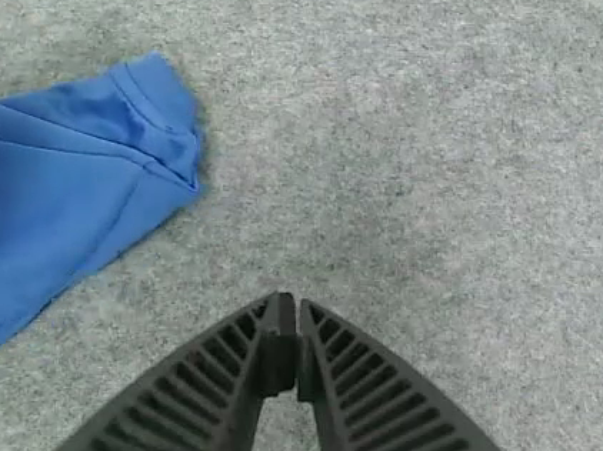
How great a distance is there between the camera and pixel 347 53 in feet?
1.21

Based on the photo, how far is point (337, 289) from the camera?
0.31 metres

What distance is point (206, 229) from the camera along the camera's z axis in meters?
0.32

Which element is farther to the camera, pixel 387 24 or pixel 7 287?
pixel 387 24

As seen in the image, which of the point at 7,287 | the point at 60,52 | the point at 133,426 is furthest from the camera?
the point at 60,52

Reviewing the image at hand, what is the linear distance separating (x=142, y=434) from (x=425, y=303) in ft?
0.75

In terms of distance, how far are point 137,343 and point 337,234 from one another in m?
0.10

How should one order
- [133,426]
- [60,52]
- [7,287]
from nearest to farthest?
[133,426]
[7,287]
[60,52]

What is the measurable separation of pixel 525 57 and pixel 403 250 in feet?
0.50

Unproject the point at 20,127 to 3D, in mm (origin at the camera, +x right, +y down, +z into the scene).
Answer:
(-130, -45, 306)

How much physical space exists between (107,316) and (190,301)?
0.119ft

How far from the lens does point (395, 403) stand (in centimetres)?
10.0

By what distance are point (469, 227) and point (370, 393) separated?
23.5 cm

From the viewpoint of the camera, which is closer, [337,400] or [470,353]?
[337,400]

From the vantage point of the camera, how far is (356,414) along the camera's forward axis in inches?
3.97

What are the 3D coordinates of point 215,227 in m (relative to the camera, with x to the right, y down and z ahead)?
(-0.042, 0.001, 0.316)

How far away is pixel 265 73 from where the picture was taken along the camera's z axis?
1.171ft

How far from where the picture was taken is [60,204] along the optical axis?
0.30 meters

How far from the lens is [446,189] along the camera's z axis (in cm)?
33.4

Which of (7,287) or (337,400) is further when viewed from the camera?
(7,287)

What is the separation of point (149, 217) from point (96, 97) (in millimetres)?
69

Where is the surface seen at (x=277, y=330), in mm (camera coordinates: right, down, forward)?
(-5, 20, 127)

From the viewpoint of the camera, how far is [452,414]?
9.6cm
